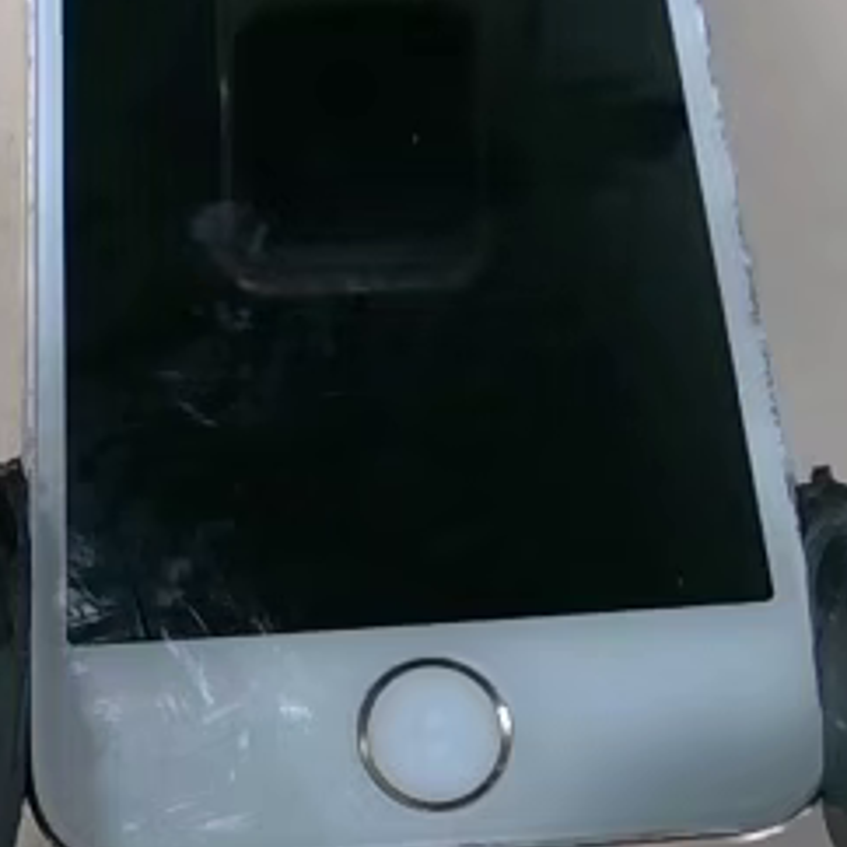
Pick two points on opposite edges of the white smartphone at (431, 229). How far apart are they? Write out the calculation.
Real span ≈ 5.3 cm
Edge pixels: (34, 233), (737, 226)
Apparent span = √((737 − 34)² + (233 − 226)²) = 703 px
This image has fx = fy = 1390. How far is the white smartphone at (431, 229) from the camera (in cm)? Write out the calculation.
Depth = focal length × real span / apparent span = 1390 × 5.3 / 703 = 10.5 cm
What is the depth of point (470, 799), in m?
0.09
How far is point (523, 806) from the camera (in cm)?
9.1
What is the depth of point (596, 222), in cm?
10.4
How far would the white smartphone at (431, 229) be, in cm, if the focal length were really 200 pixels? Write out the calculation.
Depth = focal length × real span / apparent span = 200 × 5.3 / 703 = 1.5 cm
